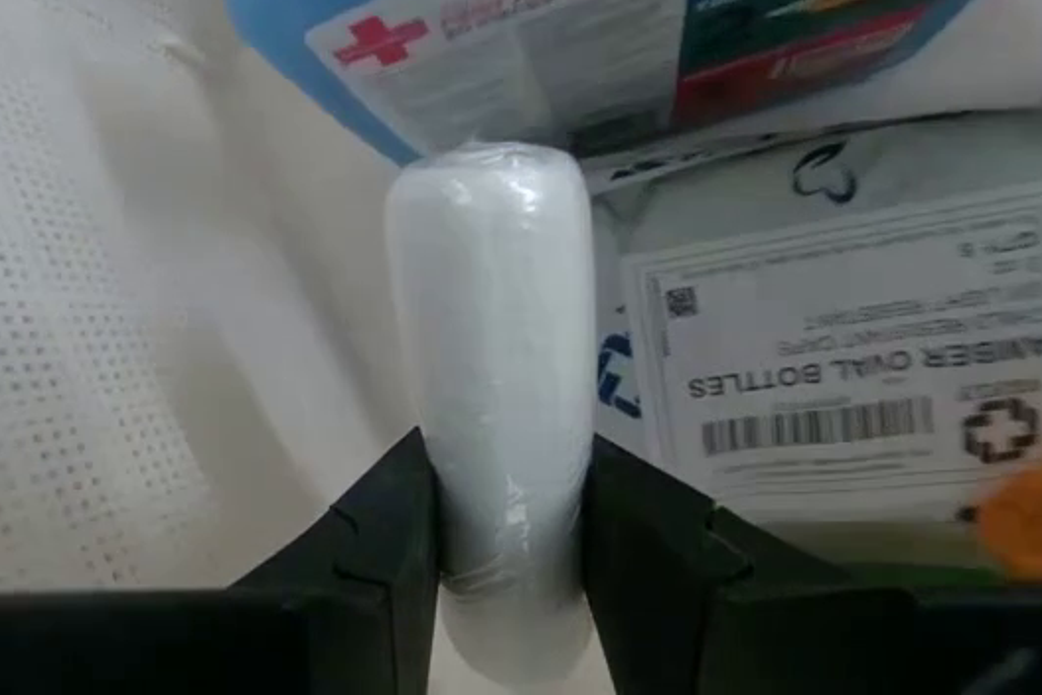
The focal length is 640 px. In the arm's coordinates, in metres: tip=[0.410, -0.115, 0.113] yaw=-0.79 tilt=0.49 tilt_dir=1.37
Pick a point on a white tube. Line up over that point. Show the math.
White tube: at (494, 360)
Where the gripper would land: (514, 448)
Offset right in the picture ~ 0.003 m
Offset up in the picture ~ 0.015 m
Picture right, in the arm's axes = (cos(yaw), sin(yaw)) = (cos(-0.79), sin(-0.79)) = (0.704, -0.710)
Picture up, in the arm's axes = (-sin(yaw), cos(yaw)) = (0.710, 0.704)
Move = offset right * picture right + offset up * picture up = 0.003 * (0.704, -0.710) + 0.015 * (0.710, 0.704) = (0.013, 0.008) m
Target = tip + move = (0.410, -0.115) + (0.013, 0.008) = (0.423, -0.107) m
Length of the move = sqrt(0.013**2 + 0.008**2) = 0.015 m
Lined up before the move (within 0.02 m)? 0.015 < 0.02, so yes
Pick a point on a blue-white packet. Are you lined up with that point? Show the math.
Blue-white packet: at (598, 46)
Where the gripper would land: (514, 448)
Offset right in the picture ~ 0.013 m
Offset up in the picture ~ 0.083 m
Picture right, in the arm's axes = (cos(yaw), sin(yaw)) = (cos(-0.79), sin(-0.79)) = (0.704, -0.710)
Picture up, in the arm's axes = (-sin(yaw), cos(yaw)) = (0.710, 0.704)
Move = offset right * picture right + offset up * picture up = 0.013 * (0.704, -0.710) + 0.083 * (0.710, 0.704) = (0.068, 0.049) m
Target = tip + move = (0.410, -0.115) + (0.068, 0.049) = (0.478, -0.066) m
Length of the move = sqrt(0.068**2 + 0.049**2) = 0.084 m
Lined up (within 0.02 m)? 0.084 >= 0.02, so no
